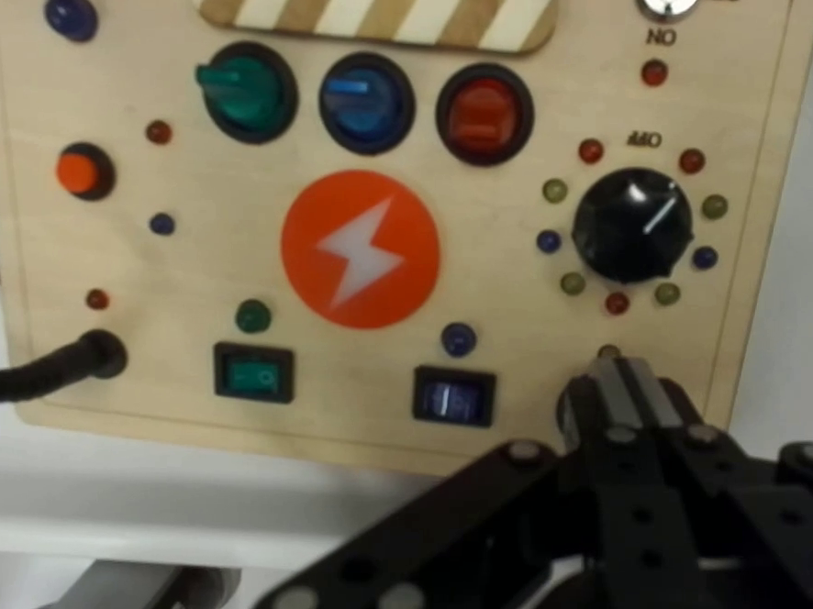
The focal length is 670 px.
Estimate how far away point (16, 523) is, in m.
0.201
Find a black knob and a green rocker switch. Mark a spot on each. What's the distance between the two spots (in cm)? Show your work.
Black knob: at (633, 225), depth ≈ 15.2 cm
Green rocker switch: at (254, 372), depth ≈ 17.7 cm
Offset in the image plane ≈ 10.0 cm
Depth offset = 17.7 - 15.2 = 2.5 cm
Total distance = √(offset in the image plane² + depth offset²) = √(10.0² + 2.5²) = 10.3 cm
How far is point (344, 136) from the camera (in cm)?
15.6
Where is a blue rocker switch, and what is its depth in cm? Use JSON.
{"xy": [455, 396], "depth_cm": 17.5}
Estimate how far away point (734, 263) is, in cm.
15.9
